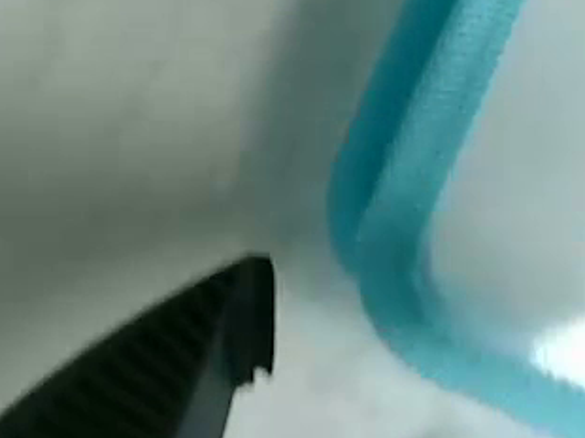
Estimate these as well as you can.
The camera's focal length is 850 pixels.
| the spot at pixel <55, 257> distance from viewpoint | 16.8 cm. |
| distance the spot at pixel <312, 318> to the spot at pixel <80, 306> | 4.6 cm. |
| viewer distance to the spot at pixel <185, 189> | 17.3 cm. |
